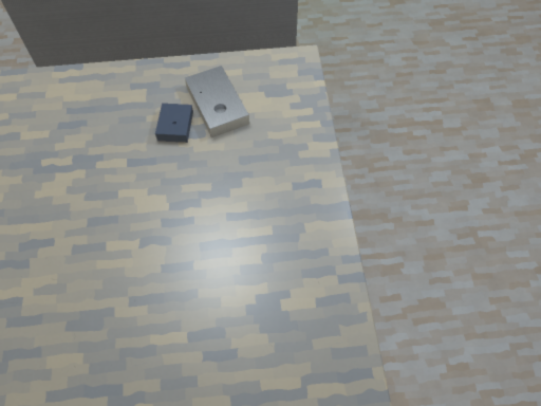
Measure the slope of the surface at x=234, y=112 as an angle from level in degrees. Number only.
0
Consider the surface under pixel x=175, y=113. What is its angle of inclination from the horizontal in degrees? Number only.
0
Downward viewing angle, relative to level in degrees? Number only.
60
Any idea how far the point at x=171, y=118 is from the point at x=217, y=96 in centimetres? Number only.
9
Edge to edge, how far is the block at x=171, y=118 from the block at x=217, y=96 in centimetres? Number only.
1
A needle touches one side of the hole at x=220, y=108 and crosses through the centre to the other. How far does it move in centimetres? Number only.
2
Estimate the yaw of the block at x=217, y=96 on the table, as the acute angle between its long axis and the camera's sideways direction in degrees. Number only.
66
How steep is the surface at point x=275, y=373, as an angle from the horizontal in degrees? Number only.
0
